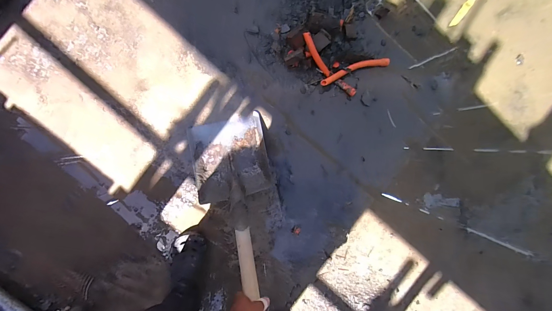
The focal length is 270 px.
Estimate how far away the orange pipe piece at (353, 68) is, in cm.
88.4
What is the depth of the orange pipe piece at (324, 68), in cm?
87.8
